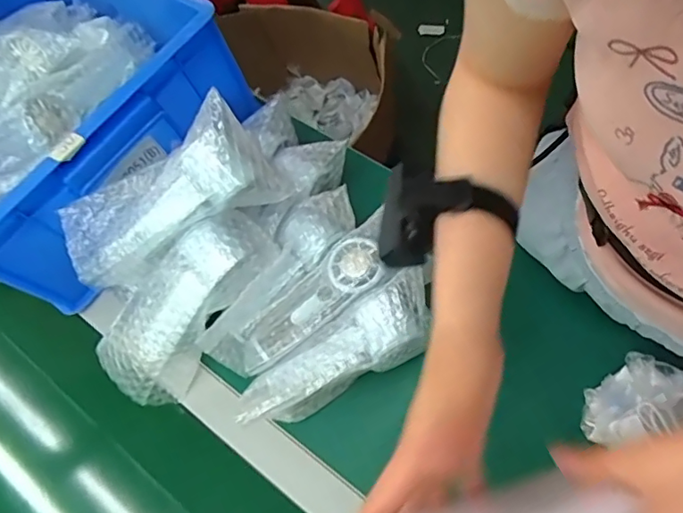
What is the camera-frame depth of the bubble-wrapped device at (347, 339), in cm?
49.3
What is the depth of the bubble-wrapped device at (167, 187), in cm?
50.7
